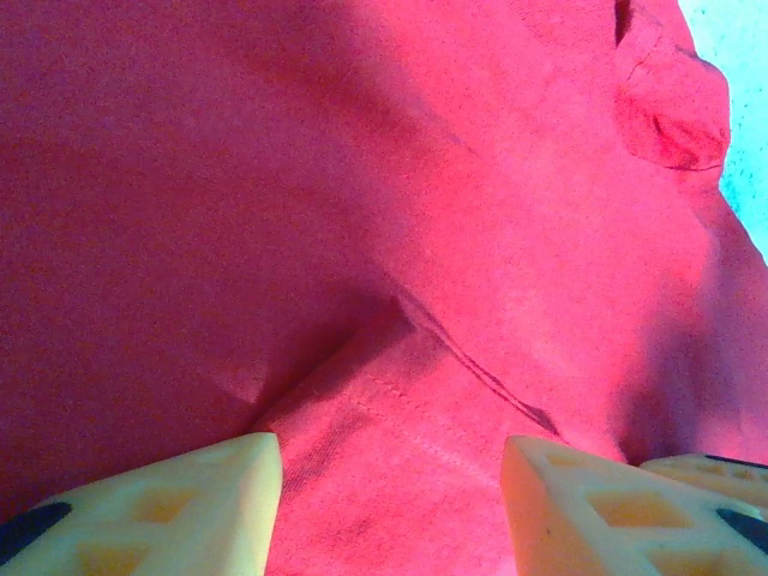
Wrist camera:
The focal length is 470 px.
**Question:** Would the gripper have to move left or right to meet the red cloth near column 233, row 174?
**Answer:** left

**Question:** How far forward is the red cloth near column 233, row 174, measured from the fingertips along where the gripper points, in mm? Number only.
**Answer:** 20

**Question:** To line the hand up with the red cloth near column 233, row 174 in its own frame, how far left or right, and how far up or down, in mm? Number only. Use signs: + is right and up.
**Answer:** [-30, 52]

